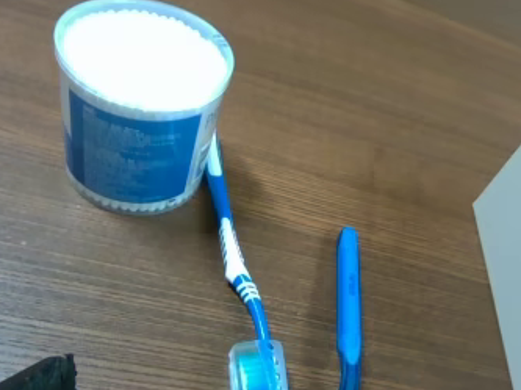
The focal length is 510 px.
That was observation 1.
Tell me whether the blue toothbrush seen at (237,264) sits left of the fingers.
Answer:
yes
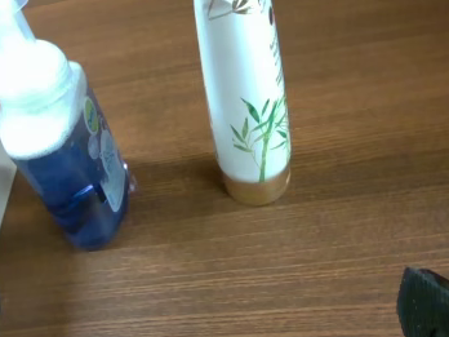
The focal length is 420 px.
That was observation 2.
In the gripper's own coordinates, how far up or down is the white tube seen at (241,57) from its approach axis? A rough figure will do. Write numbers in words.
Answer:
up two centimetres
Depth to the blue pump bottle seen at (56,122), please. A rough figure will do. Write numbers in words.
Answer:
twenty-two centimetres
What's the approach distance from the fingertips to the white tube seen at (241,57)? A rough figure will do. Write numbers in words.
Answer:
thirteen centimetres
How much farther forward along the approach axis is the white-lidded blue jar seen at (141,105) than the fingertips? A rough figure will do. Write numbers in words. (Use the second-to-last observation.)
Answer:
fourteen centimetres
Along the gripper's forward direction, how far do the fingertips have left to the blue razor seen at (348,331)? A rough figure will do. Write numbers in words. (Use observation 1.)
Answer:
thirteen centimetres
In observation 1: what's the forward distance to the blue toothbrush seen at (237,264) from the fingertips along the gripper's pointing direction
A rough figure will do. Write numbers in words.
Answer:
fifteen centimetres
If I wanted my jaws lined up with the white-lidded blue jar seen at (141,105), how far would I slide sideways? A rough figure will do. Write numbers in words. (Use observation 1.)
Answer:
left eight centimetres
